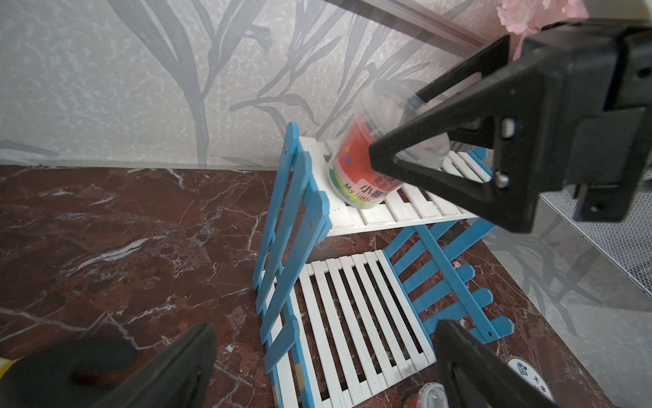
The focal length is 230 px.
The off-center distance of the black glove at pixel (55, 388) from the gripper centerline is 27.6 centimetres to the left.
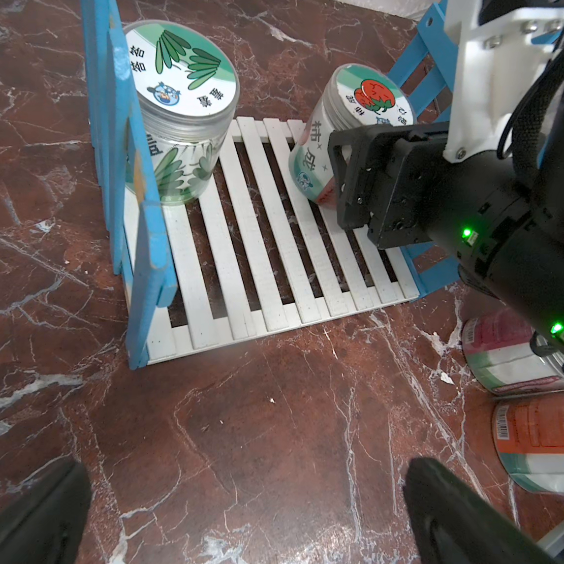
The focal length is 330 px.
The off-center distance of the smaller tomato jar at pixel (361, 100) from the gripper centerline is 9.5 centimetres to the right.
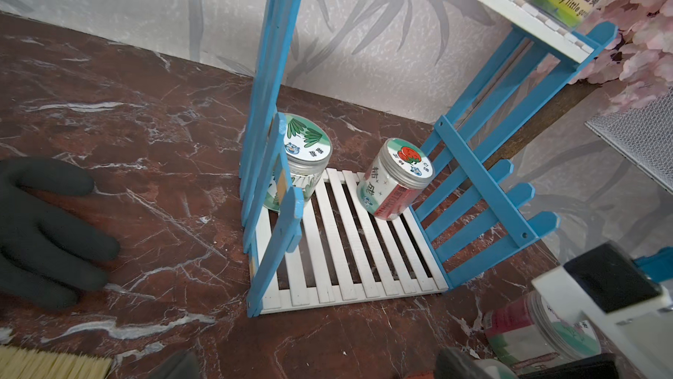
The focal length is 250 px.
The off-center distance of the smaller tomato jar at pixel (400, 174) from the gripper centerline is 11.4 centimetres to the right.
